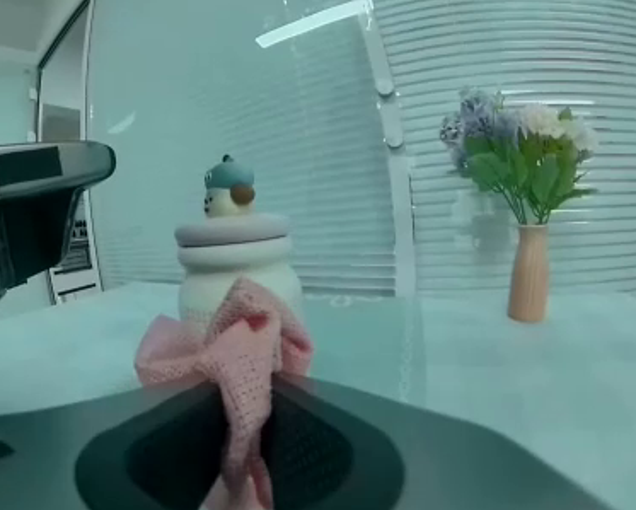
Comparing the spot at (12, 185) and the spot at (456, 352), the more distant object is the spot at (456, 352).
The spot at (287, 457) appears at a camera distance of eight centimetres.
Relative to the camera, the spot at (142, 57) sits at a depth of fifty-nine centimetres.
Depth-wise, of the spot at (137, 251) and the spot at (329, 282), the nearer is the spot at (329, 282).
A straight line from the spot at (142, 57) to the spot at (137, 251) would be sixty-nine centimetres long.
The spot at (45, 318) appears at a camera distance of thirty-six centimetres.
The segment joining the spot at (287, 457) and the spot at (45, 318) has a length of sixty-four centimetres.
